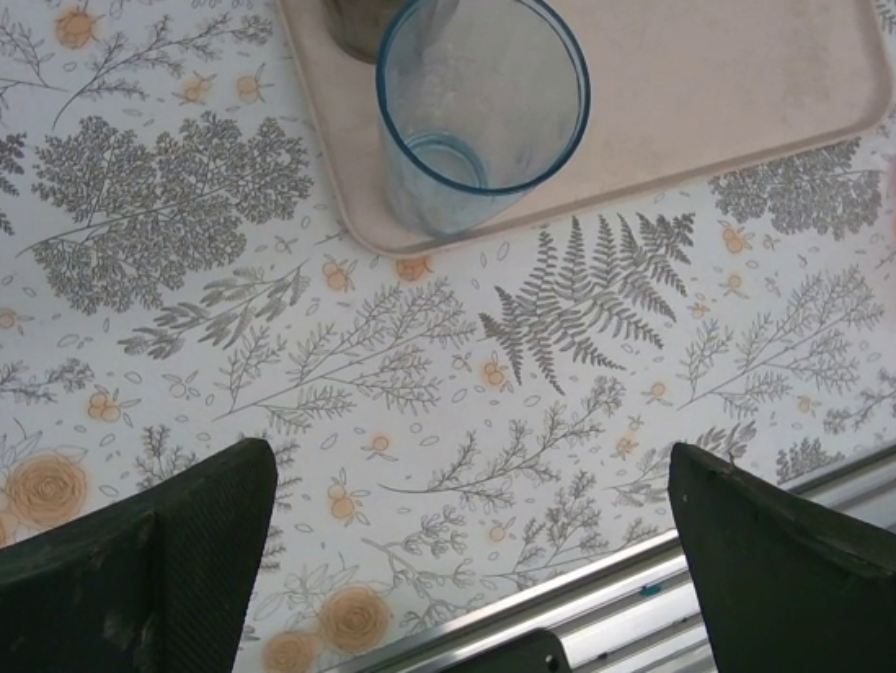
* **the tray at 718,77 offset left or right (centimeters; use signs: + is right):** +16.0
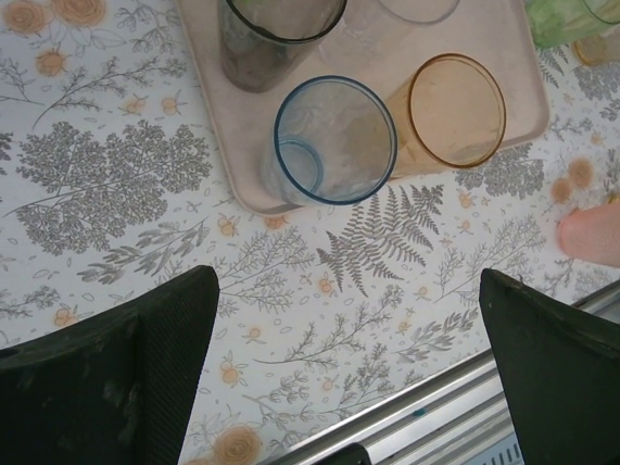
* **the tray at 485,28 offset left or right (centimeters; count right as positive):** +15.7
